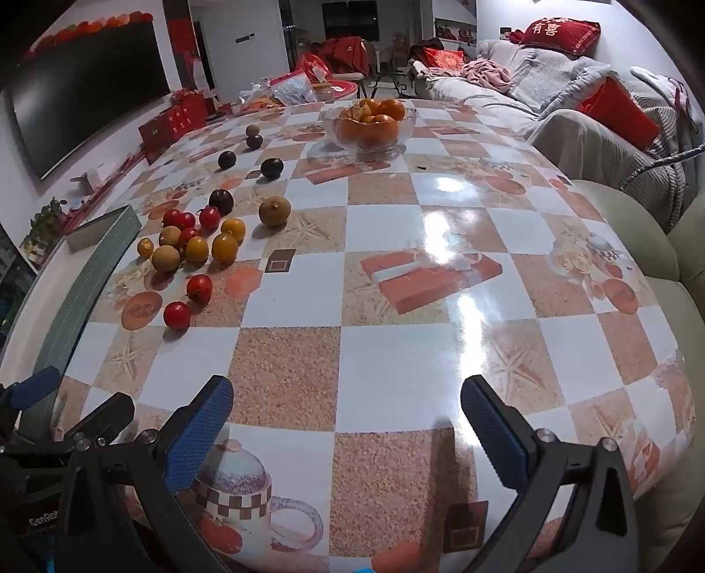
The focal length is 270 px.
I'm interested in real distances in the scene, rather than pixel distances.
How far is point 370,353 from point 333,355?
0.021 m

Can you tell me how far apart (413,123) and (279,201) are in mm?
205

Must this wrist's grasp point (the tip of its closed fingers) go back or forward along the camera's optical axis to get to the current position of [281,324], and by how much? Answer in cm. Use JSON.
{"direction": "forward", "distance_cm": 3.4}

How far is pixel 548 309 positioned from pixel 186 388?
24.4 centimetres

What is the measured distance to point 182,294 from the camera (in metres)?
0.188

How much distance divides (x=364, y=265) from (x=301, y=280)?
0.045 m

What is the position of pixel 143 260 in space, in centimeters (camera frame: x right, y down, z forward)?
(-21.2, -4.3, 22.3)

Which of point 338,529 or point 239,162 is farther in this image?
point 239,162

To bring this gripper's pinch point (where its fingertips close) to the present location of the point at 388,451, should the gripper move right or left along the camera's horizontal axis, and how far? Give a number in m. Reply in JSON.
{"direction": "right", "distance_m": 0.018}

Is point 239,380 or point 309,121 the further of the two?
point 309,121

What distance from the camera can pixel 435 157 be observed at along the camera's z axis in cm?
29.0

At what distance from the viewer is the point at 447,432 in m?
0.113

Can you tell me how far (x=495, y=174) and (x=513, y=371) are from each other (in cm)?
24.9

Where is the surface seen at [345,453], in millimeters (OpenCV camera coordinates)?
(0, 70, 111)

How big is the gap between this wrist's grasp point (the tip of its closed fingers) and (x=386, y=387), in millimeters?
21

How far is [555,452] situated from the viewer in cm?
5.2

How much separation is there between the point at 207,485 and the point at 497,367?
16.6 cm

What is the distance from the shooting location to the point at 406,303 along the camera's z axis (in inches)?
6.48

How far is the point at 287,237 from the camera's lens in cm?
21.3

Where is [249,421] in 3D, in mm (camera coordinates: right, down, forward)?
(-50, 62, 125)

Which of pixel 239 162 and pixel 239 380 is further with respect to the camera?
pixel 239 162

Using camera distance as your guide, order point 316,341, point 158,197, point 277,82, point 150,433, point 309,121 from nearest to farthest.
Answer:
point 150,433 < point 316,341 < point 158,197 < point 309,121 < point 277,82

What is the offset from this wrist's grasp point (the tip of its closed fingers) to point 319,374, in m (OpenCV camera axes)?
(-0.015, 0.002, 0.012)

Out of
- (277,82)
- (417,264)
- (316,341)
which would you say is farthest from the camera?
(277,82)

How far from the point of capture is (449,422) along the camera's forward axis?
0.380 feet

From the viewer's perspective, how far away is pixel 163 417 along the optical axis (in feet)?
0.412

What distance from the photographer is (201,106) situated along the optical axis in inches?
71.44
